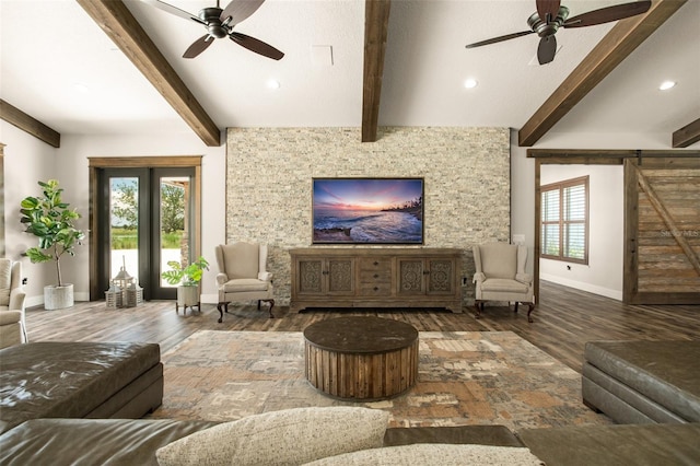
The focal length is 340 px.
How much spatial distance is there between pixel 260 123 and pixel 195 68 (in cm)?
137

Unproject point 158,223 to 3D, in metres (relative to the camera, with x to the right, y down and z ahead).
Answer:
(-3.29, -0.16, 5.78)

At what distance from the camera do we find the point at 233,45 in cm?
372

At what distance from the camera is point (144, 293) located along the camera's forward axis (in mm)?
5668

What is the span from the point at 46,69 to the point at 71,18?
3.84 feet

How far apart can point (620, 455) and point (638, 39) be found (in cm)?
407

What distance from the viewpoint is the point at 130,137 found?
568cm

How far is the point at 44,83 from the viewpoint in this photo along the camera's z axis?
441 centimetres

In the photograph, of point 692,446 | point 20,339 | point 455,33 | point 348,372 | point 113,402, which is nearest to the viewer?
point 692,446

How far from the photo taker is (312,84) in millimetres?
4402

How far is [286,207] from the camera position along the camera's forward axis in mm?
5477

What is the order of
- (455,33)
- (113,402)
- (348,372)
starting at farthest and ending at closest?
1. (455,33)
2. (348,372)
3. (113,402)

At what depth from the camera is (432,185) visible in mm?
5453

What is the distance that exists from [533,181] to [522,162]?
355 millimetres

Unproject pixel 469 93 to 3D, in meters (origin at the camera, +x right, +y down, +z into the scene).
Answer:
(1.64, -1.91, 4.61)

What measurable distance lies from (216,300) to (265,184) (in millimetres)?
2073

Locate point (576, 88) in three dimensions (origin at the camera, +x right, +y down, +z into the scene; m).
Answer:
(2.76, -1.76, 4.10)

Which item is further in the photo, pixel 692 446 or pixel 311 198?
pixel 311 198

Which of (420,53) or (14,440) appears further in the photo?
(420,53)

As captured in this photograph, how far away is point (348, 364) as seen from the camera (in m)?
2.27

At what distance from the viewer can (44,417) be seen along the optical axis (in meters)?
1.37

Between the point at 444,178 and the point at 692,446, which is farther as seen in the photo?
the point at 444,178

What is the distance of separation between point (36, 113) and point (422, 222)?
6.17m
